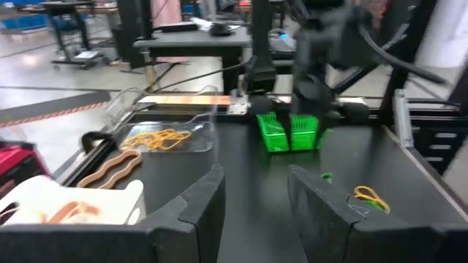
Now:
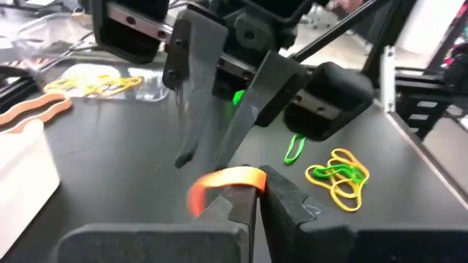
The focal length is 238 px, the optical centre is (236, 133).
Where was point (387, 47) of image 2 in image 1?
[398, 90]
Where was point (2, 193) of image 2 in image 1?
hidden
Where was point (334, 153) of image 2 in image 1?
[358, 190]
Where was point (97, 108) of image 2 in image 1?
[160, 160]
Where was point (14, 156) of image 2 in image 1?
[130, 209]
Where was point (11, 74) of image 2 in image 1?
[97, 138]
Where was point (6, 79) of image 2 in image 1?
[94, 142]
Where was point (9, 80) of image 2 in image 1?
[96, 143]
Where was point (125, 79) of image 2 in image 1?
[178, 134]
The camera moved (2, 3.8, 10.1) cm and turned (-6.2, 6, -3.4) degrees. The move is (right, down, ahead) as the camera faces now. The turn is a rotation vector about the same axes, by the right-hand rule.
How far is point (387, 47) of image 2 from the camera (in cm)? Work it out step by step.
In image 1: (398, 90)
Lens distortion: small
Without the rotation = (398, 90) rotated by (6.2, -6, 3.4) degrees = (370, 75)
Disparity in y = 75 - 47 = 28 px
Pixels from centre = 75 - 133 = -58 px
Depth = (focal length * move down - pixels from centre * move ahead) / disparity = (238 * 3.8 - (-58) * 10.1) / 28 = (904.4 - (-585.8)) / 28 = 1490.2 / 28 = 53.2 cm
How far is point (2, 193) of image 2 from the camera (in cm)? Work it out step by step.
In image 1: hidden, so can't triangulate
Estimated depth: about 20.7 cm
